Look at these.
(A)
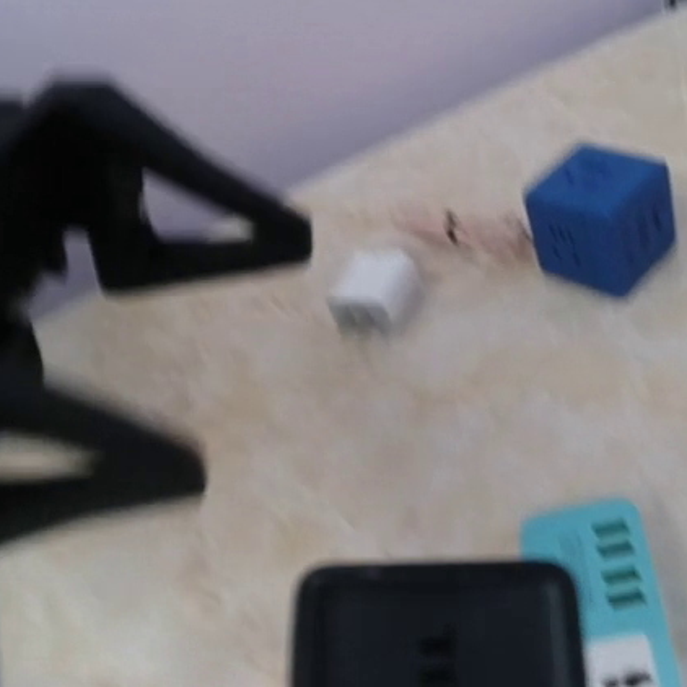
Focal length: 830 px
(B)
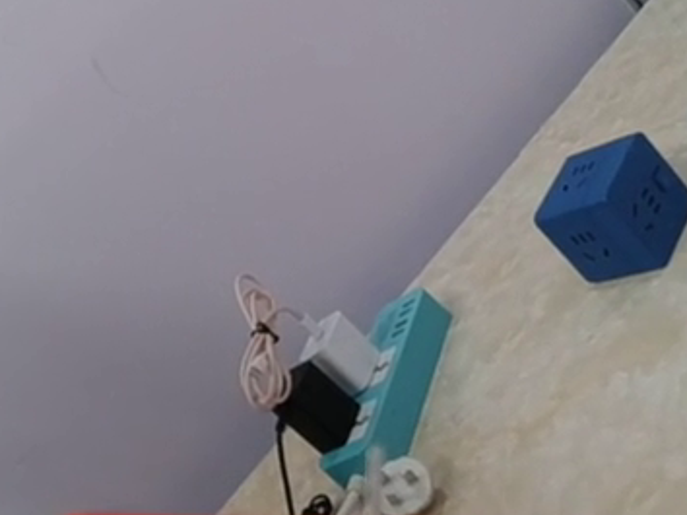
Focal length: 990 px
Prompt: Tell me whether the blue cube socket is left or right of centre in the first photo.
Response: Right.

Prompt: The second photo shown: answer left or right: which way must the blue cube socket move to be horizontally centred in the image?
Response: Left.

